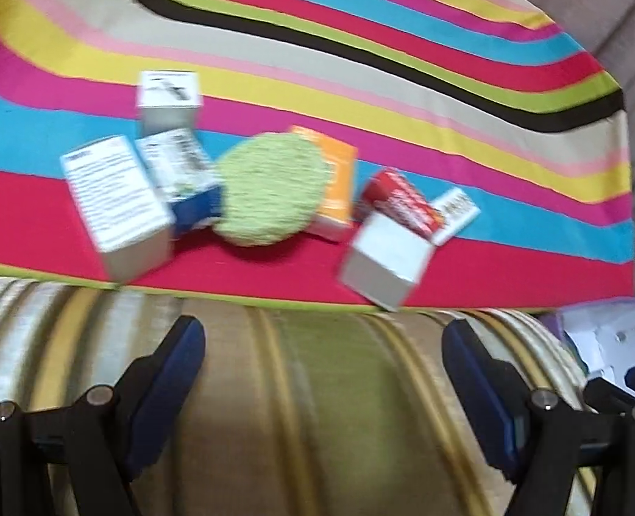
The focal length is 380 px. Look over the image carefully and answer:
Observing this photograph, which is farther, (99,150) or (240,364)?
(99,150)

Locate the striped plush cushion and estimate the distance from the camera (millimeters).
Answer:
(257,418), 121 millimeters

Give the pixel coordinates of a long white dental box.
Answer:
(452, 212)

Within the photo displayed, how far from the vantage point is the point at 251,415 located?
0.12 m

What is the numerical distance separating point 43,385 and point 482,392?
5.46 inches

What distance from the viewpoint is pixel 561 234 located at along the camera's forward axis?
382 millimetres

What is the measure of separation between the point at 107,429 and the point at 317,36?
1.481ft

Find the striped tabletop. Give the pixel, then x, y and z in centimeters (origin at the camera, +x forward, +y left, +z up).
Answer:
(379,22), at (48.0, -9.4, 35.3)

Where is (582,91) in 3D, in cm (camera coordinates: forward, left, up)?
(47.0, -45.2, 27.0)

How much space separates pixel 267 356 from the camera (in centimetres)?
14.7

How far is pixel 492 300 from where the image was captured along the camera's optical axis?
0.28 metres

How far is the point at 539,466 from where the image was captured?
5.5 cm

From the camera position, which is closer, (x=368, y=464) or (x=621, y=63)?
(x=368, y=464)

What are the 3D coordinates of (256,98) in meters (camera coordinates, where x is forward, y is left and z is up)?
(0.296, 0.052, 0.134)

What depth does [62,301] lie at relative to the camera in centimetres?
14.0

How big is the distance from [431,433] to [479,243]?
214mm

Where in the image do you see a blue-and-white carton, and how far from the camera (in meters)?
[188, 179], 0.182 meters

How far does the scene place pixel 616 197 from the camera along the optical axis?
0.44 meters

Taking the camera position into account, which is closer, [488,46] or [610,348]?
[610,348]

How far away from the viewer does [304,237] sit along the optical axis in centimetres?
24.3

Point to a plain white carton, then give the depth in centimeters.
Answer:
[386,260], 21.0 centimeters

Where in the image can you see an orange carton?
(336, 181)

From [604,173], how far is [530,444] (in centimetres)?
58.4
